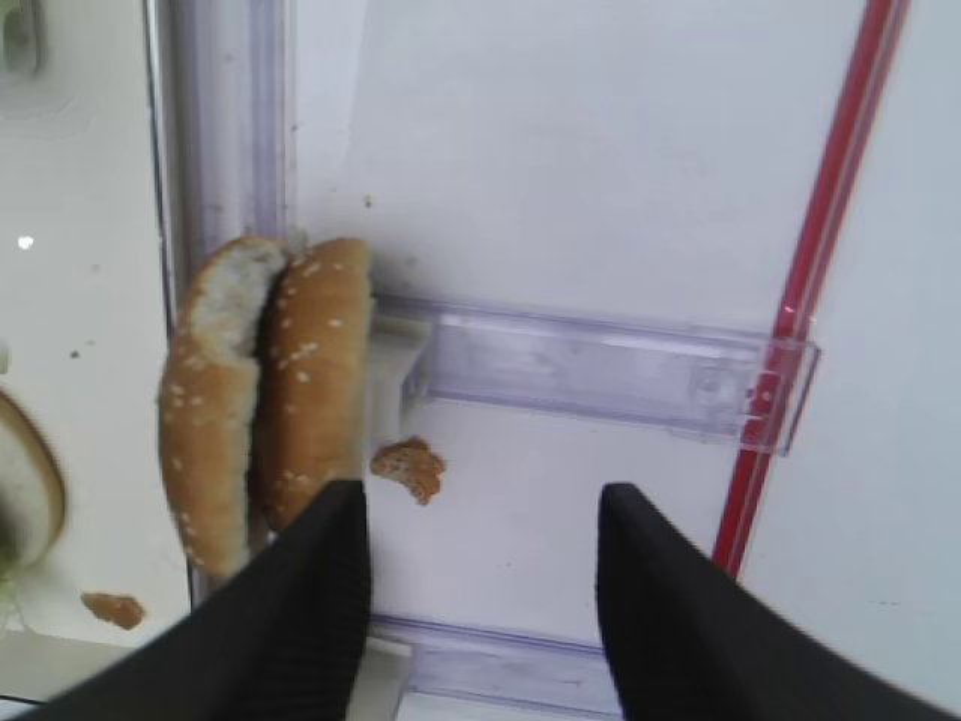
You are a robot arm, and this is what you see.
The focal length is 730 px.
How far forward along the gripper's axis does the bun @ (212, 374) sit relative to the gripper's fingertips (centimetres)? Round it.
4
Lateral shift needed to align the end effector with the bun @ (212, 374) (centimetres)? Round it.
left: 5
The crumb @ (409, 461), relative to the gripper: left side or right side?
left
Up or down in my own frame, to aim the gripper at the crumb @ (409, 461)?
down
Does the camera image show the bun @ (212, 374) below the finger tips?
no
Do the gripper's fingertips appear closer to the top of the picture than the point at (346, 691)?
yes
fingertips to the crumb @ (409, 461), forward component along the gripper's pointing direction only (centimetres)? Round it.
12
